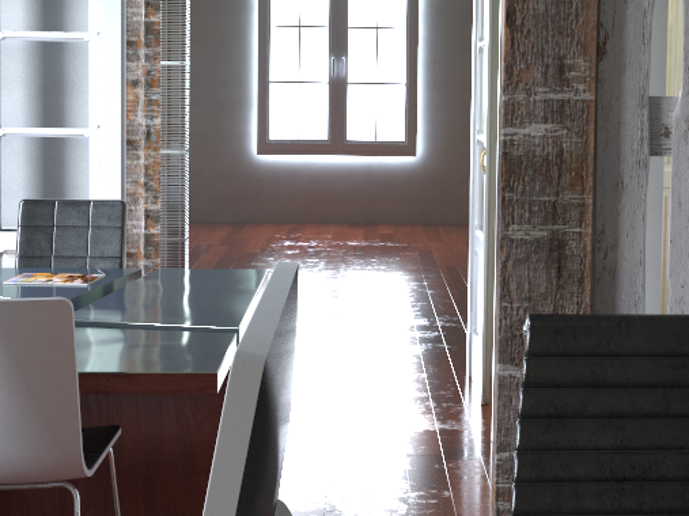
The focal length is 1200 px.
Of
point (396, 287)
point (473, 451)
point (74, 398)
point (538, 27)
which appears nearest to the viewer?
point (538, 27)

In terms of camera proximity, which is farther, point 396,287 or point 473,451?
point 396,287

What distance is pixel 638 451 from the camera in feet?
6.63

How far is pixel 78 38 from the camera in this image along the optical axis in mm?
5441

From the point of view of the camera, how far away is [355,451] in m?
4.70

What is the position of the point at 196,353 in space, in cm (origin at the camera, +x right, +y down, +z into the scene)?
(-40, 26, 339)

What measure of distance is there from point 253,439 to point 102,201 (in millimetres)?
4221

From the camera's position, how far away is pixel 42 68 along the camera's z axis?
5813 mm

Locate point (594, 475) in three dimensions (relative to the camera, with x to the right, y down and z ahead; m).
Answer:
(0.42, 0.36, 2.01)

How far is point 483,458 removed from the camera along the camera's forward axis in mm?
4604

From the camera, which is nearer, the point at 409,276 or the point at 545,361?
the point at 545,361

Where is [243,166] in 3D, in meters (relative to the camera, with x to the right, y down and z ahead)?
(-1.00, -0.92, 12.07)

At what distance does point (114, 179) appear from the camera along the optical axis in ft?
18.1

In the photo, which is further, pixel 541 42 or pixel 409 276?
pixel 409 276

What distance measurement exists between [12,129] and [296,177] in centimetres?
665

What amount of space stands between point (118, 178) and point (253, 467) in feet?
15.5

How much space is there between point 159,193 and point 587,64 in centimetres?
353

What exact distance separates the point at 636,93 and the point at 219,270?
2778 millimetres

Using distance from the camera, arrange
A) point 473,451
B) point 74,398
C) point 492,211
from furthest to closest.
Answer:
point 492,211 → point 473,451 → point 74,398

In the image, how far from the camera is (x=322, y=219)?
1214cm

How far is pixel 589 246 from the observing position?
2.30 meters

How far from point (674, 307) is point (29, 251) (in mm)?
3241

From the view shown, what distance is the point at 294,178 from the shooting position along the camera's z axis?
39.7 ft
